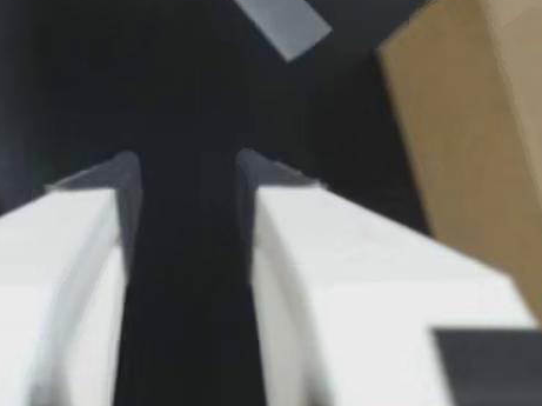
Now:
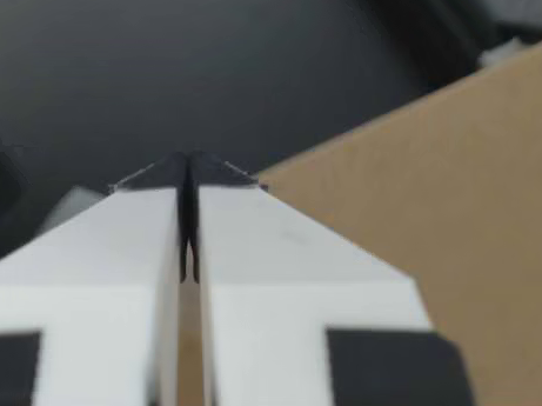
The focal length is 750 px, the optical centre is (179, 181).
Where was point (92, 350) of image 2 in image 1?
moved
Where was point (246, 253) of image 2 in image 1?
moved
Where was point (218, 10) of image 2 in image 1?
out of view
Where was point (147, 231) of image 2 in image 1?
moved
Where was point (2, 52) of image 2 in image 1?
out of view
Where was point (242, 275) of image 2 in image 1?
moved
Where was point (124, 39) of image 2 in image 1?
out of view
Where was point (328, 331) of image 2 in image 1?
on the gripper
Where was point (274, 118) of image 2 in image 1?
out of view
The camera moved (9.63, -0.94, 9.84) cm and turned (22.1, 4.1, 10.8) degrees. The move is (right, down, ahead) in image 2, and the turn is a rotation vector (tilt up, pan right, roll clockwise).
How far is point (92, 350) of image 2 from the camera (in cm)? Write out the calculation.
In image 1: it moved, so can't triangulate
Estimated depth ≈ 6.1 cm
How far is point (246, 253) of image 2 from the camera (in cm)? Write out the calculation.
In image 1: it moved, so can't triangulate
Estimated depth ≈ 7.5 cm
